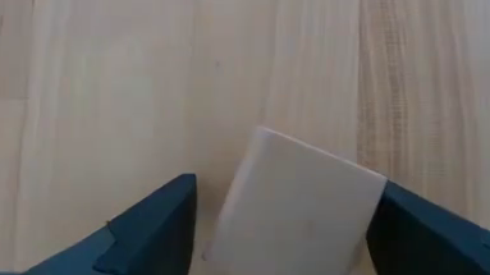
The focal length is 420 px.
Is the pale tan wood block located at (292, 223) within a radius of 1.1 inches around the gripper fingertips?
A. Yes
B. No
A

